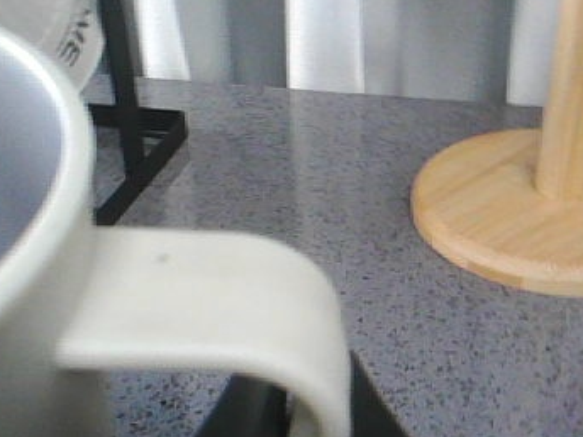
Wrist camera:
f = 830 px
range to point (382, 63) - 51.3 cm
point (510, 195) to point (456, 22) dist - 16.7 cm
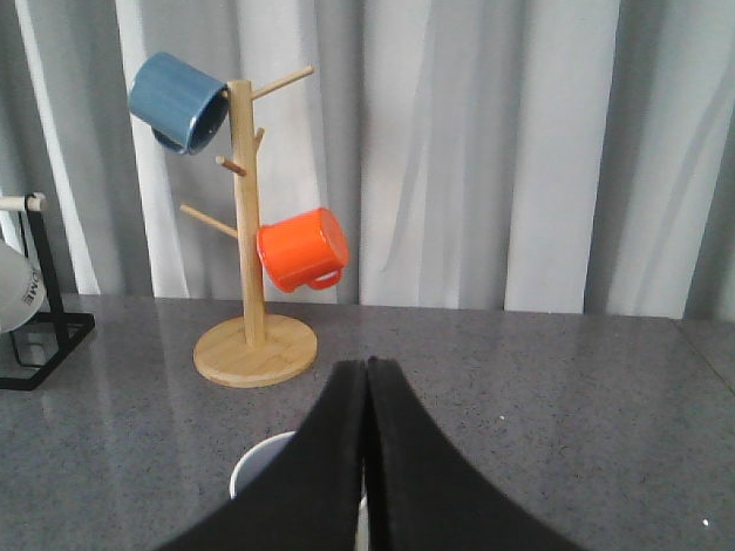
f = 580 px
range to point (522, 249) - 69.5 cm
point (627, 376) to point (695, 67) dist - 32.1 cm
